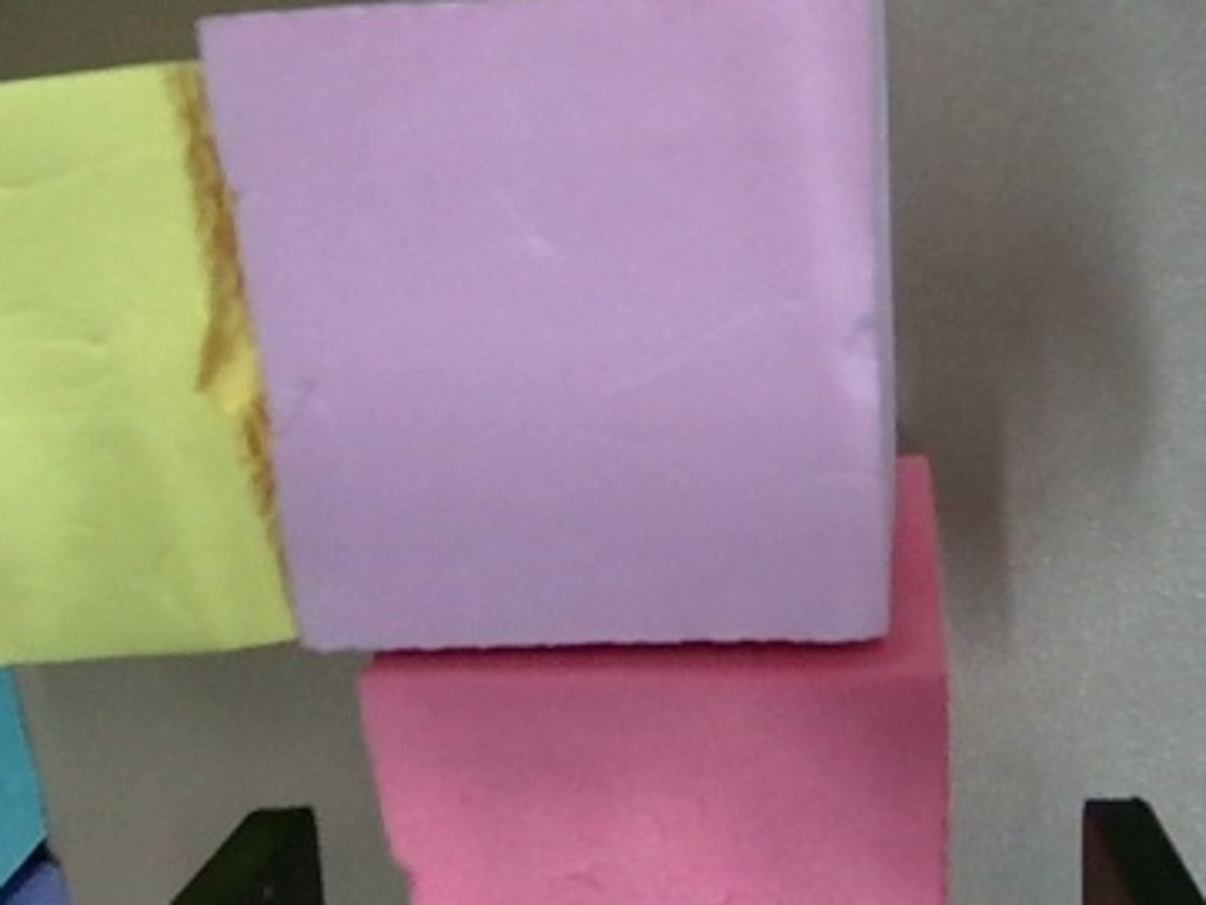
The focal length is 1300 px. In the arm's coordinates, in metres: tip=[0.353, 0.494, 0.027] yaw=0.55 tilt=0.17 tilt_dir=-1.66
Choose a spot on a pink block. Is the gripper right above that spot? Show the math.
Pink block: at (673, 849)
Going straight down, the gripper lands at: (704, 822)
Offset right in the picture ≈ 0.002 m
Offset up in the picture ≈ 0.016 m (measured parallel to the ground, though from here the point appears below the landing spot)
Picture right, in the arm's axes = (cos(yaw), sin(yaw)) = (cos(0.55), sin(0.55)) = (0.853, 0.523)
Picture up, in the arm's axes = (-sin(yaw), cos(yaw)) = (-0.523, 0.853)
Move = offset right * picture right + offset up * picture up = 0.002 * (0.853, 0.523) + 0.016 * (-0.523, 0.853) = (-0.007, 0.015) m
Target = tip + move = (0.353, 0.494) + (-0.007, 0.015) = (0.346, 0.509) m
Distance to move = sqrt((-0.007)^2 + 0.015^2) = 0.017 m
Lined up (within 0.02 m)? 0.017 < 0.02, so yes
